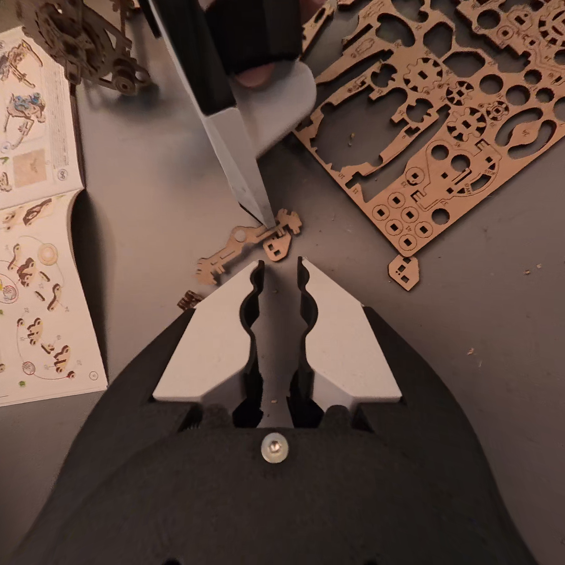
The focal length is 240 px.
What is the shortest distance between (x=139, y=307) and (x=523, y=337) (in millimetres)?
242

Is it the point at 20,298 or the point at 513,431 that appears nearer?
the point at 513,431

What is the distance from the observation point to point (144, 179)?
0.174 meters

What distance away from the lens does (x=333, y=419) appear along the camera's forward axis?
0.058 meters

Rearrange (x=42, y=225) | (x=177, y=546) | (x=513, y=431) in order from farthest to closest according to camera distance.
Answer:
(x=42, y=225)
(x=513, y=431)
(x=177, y=546)

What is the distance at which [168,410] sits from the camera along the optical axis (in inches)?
2.40

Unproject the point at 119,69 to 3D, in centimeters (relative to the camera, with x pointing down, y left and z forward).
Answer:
(-14.4, 11.0, 16.1)

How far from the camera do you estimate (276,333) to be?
15.4cm

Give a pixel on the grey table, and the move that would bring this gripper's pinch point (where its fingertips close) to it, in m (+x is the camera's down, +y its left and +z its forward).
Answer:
(458,336), offset (0.046, -0.105, -0.012)

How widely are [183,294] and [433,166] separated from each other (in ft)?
0.593

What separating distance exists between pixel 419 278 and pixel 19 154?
1.011 ft

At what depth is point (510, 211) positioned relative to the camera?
5.58 inches

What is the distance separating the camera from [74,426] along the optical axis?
0.166 m

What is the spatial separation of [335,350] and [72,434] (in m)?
0.205

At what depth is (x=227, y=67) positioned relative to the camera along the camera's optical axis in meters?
0.100

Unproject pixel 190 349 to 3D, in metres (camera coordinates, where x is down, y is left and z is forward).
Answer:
(0.022, 0.030, 0.077)

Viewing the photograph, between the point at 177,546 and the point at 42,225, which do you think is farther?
the point at 42,225

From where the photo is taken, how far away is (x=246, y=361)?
0.240ft
